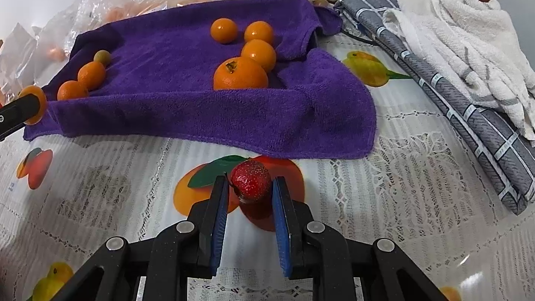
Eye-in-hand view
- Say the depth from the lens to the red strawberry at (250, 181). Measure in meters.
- 0.11 m.
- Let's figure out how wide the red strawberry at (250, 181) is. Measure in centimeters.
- 2 cm.
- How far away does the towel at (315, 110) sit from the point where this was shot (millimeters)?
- 137 mm.
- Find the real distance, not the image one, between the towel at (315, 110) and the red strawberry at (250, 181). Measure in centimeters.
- 6 cm.
